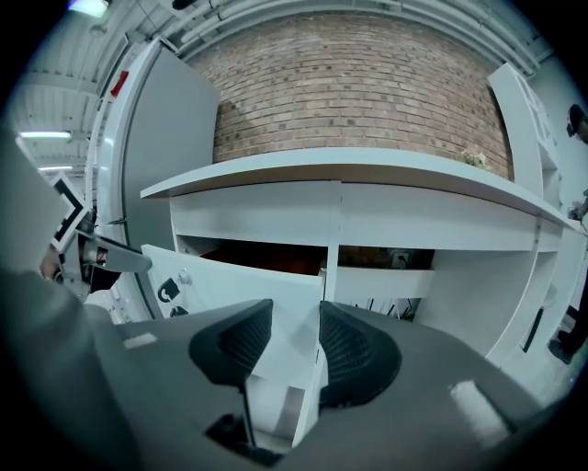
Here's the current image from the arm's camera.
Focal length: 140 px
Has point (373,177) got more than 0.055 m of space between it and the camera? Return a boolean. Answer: True
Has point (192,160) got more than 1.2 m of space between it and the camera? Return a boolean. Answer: False
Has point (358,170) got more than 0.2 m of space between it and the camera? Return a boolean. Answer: False
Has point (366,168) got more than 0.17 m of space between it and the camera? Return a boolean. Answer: False
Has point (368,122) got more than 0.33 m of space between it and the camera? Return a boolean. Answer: True
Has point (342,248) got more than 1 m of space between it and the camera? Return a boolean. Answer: False
